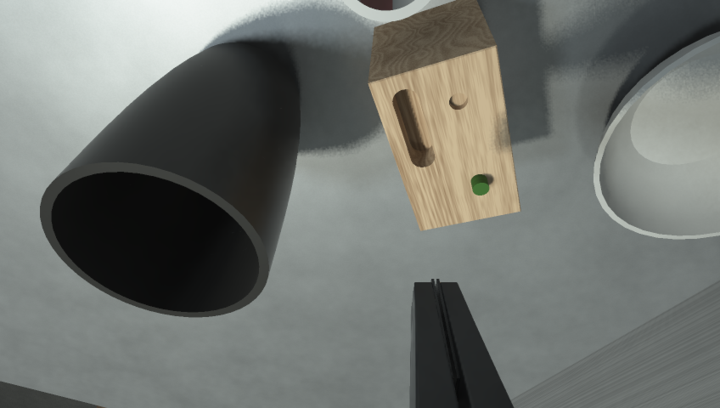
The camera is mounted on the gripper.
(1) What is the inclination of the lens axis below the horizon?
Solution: 49 deg.
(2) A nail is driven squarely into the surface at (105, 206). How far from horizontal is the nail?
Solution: 0 deg.
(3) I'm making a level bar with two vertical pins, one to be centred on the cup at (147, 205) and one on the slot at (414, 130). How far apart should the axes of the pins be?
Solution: 10.0 cm.
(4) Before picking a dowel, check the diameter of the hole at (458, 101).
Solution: 0.8 cm.
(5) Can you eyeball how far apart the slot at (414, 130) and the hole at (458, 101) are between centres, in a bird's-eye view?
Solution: 2.2 cm.
